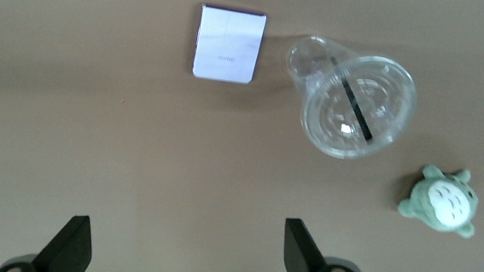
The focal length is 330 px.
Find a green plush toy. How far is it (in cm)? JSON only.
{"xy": [443, 200], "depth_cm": 46.6}
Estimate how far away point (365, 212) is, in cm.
54.5
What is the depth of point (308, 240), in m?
0.127
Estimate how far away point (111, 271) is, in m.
0.575
